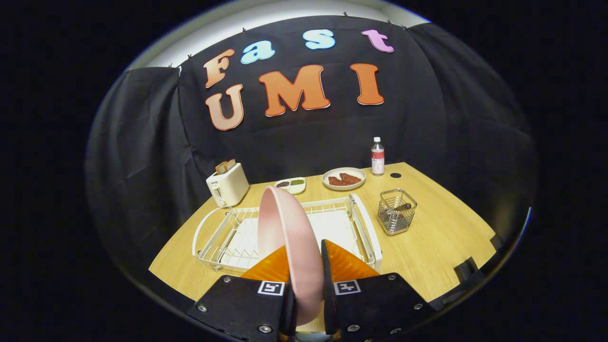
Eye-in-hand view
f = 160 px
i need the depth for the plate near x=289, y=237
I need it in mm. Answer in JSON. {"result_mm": 92}
